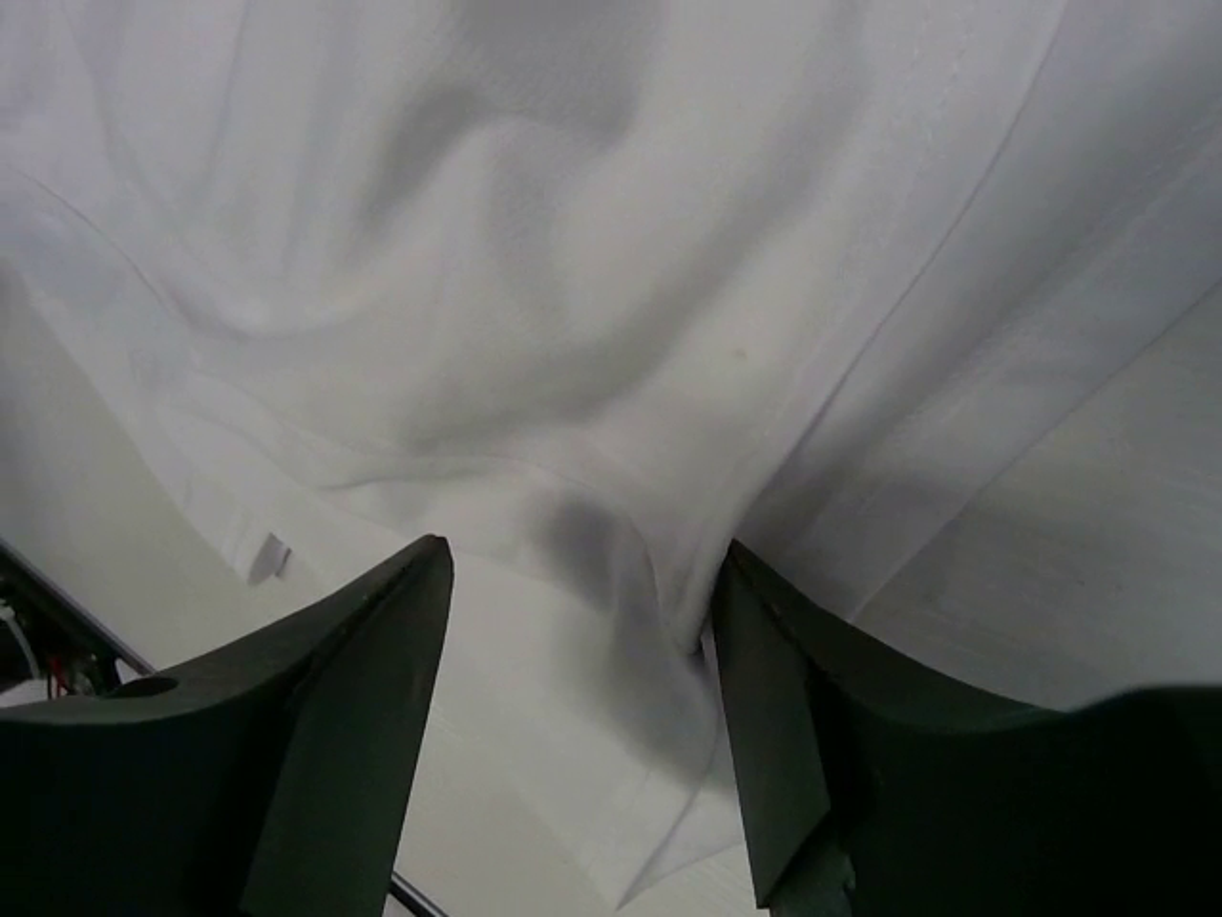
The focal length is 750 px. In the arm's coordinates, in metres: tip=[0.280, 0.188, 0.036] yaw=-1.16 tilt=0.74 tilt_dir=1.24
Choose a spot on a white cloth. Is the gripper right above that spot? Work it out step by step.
White cloth: at (583, 287)
Where the gripper would land: (619, 526)
Offset right in the image: about -0.004 m
Offset up in the image: about 0.051 m
Image right, in the arm's axes = (cos(yaw), sin(yaw)) = (cos(-1.16), sin(-1.16)) = (0.399, -0.917)
Image up, in the arm's axes = (-sin(yaw), cos(yaw)) = (0.917, 0.399)
Move = offset right * image right + offset up * image up = -0.004 * (0.399, -0.917) + 0.051 * (0.917, 0.399) = (0.045, 0.024) m
Goal = tip + move = (0.280, 0.188) + (0.045, 0.024) = (0.325, 0.212) m
Length of the move = sqrt(0.045^2 + 0.024^2) = 0.051 m
Lined up (within 0.02 m)? 0.051 >= 0.02, so no
